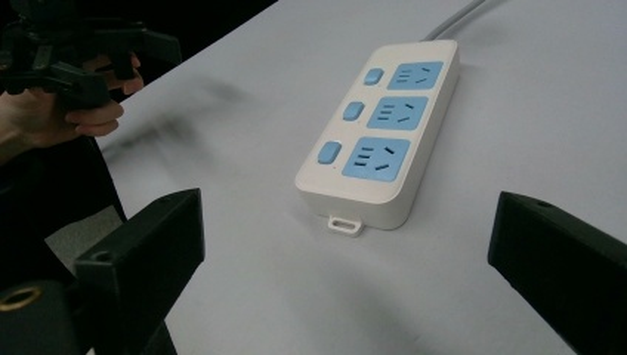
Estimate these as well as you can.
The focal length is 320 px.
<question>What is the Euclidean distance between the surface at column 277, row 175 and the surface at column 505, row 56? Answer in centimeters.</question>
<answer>20.7cm</answer>
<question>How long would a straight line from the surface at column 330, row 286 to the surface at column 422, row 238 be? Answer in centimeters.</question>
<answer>5.9cm</answer>
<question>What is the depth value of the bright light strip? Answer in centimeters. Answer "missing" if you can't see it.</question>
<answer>missing</answer>
